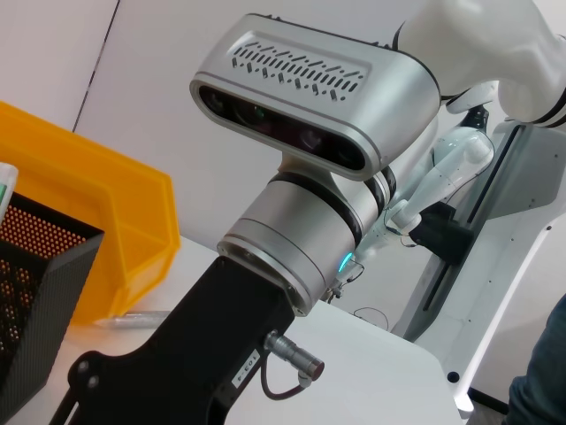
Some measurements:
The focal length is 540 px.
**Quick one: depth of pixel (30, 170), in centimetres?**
Maybe 38.4 centimetres.

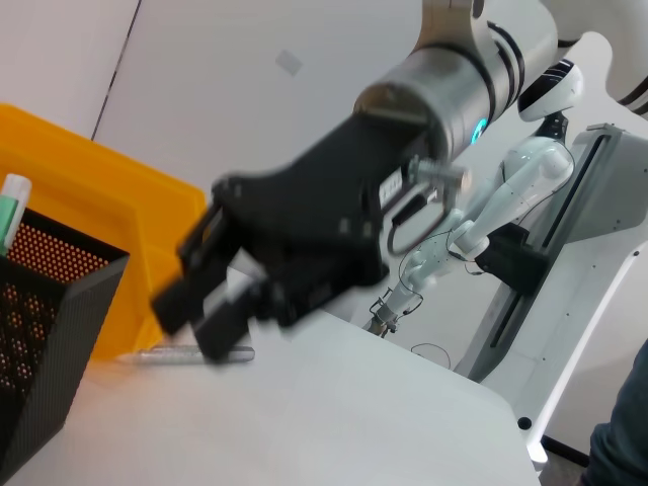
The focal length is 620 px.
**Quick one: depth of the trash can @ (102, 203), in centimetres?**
Maybe 38.0 centimetres.

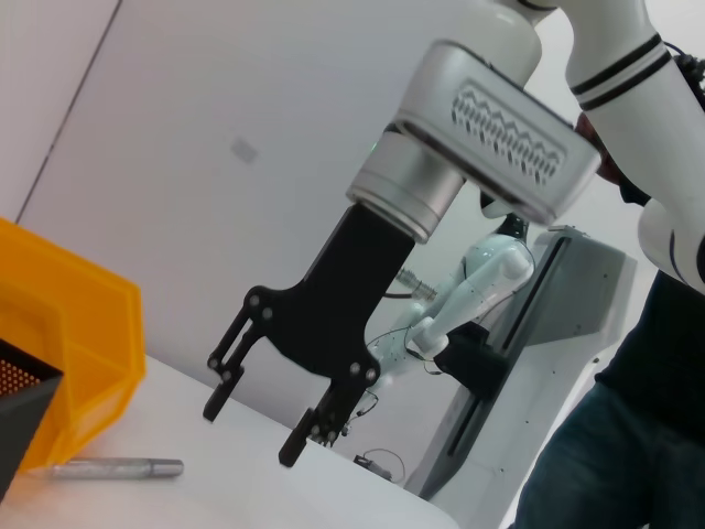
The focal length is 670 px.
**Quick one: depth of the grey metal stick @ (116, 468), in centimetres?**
Maybe 47.3 centimetres.

